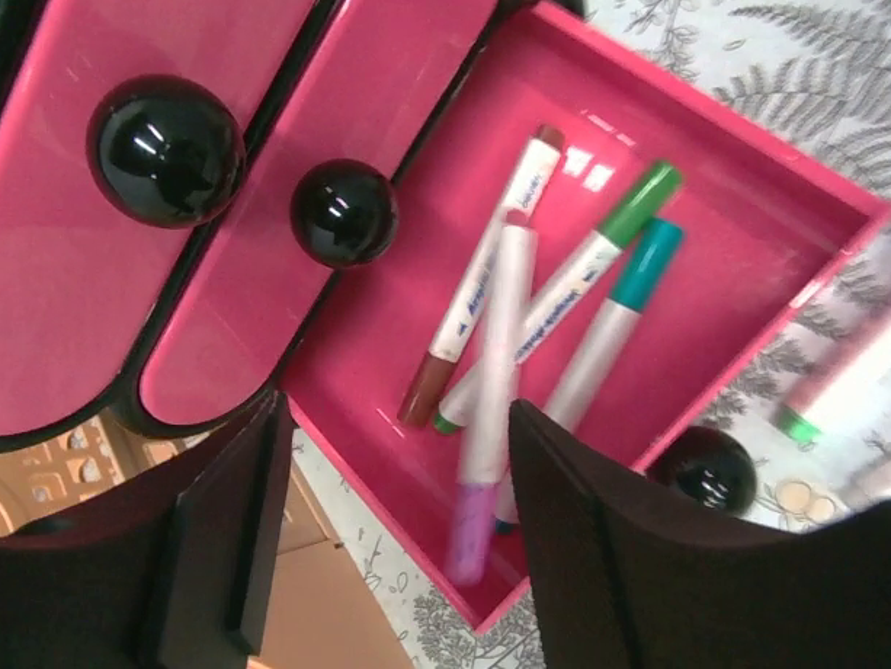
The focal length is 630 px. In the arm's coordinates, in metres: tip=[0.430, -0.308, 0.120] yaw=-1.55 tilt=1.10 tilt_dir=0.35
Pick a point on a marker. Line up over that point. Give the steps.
Marker: at (541, 153)
Where the gripper would land: (539, 407)
Offset right in the picture ≈ 0.010 m
Offset up in the picture ≈ 0.089 m
Picture right, in the arm's axes = (cos(yaw), sin(yaw)) = (cos(-1.55), sin(-1.55)) = (0.021, -1.000)
Picture up, in the arm's axes = (-sin(yaw), cos(yaw)) = (1.000, 0.021)
Move = offset right × picture right + offset up × picture up = 0.010 × (0.021, -1.000) + 0.089 × (1.000, 0.021) = (0.089, -0.008) m
New position = tip + move = (0.430, -0.308) + (0.089, -0.008) = (0.519, -0.316) m
Length of the move = √(0.089² + (-0.008)²) = 0.089 m
Lined up already (within 0.02 m)? 0.089 ≥ 0.02, so no
